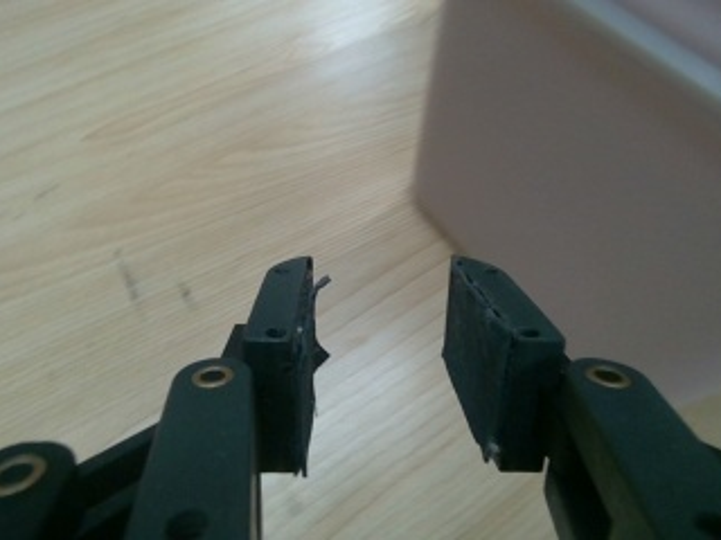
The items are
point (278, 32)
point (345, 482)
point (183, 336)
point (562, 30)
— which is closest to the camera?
point (562, 30)

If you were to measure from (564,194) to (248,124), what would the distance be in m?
0.176

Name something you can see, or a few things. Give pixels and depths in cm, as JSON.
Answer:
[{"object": "pink box", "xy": [632, 203], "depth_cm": 14.3}]

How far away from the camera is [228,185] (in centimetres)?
24.7

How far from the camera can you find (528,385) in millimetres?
76

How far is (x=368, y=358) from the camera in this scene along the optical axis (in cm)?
20.6

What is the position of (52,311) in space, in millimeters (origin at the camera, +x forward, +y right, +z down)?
(208, -137, 19)

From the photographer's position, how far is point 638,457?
55 mm

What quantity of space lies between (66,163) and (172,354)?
0.425 feet

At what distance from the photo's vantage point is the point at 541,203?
0.171 metres

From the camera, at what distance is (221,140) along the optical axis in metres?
0.262

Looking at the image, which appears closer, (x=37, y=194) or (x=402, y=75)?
(x=37, y=194)

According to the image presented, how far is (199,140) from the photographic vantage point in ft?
0.857

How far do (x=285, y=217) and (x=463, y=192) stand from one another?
0.284 ft

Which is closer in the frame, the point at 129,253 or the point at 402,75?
the point at 129,253

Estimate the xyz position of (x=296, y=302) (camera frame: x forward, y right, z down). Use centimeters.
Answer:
(8.8, -1.2, 0.6)

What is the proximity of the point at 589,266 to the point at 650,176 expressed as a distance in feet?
0.141

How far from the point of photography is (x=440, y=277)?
22.6 cm
